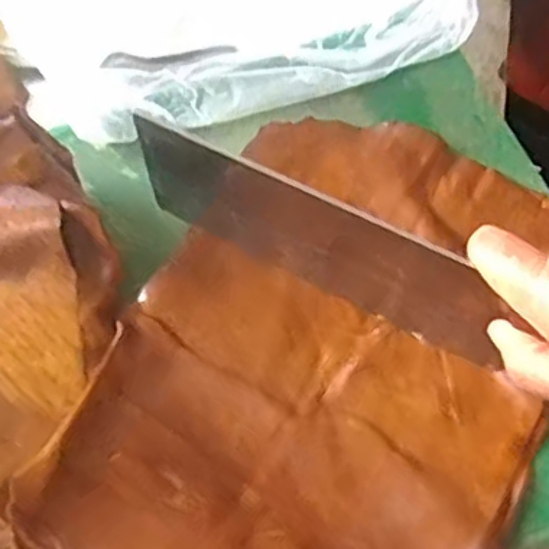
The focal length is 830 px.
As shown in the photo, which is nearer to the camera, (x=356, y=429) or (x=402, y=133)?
(x=356, y=429)

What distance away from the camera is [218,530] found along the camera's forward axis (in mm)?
384

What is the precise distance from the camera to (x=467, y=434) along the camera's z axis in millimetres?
414

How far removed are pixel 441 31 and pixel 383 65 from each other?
1.76 inches

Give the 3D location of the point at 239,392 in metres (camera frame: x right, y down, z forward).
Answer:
(-0.018, 0.061, 0.428)

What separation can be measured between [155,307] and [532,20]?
0.49 meters

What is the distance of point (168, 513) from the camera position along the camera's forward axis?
38.5cm

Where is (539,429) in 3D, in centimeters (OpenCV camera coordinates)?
(13.4, 7.8, 41.5)

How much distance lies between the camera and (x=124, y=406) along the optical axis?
41.7 centimetres

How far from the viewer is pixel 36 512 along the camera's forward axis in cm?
37.2

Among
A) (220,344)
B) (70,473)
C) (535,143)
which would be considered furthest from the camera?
(535,143)

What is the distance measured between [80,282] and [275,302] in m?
0.10

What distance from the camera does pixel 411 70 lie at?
51.2cm

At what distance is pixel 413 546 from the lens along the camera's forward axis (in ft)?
1.29

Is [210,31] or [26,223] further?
[210,31]

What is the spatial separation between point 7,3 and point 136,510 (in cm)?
30.2

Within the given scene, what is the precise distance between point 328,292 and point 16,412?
171 millimetres

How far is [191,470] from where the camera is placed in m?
0.40

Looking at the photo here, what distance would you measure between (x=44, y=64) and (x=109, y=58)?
44 millimetres

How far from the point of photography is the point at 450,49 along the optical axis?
1.704 feet

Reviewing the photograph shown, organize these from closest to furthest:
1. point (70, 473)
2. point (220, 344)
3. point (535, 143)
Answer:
point (70, 473) < point (220, 344) < point (535, 143)

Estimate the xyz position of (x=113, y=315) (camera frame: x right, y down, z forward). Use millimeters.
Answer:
(-85, 22, 437)

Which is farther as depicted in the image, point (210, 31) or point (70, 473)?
point (210, 31)
